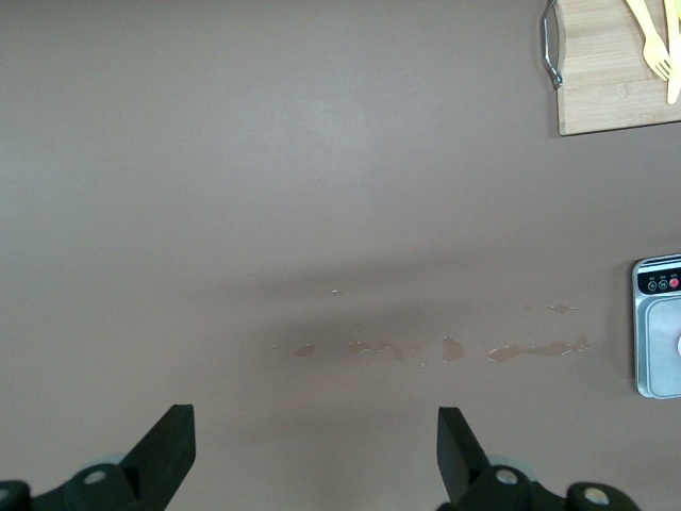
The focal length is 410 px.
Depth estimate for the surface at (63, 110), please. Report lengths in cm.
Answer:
The z-distance from the camera to the surface at (63, 110) is 52.5 cm.
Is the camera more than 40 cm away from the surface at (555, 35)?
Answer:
Yes.
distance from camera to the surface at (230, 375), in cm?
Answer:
The surface at (230, 375) is at a depth of 59.0 cm.
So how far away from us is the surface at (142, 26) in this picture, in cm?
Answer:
In camera coordinates, the surface at (142, 26) has a depth of 50.9 cm.
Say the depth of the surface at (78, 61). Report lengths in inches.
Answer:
From the viewpoint of this photo, the surface at (78, 61) is 20.3 in away.
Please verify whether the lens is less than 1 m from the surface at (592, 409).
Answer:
Yes.
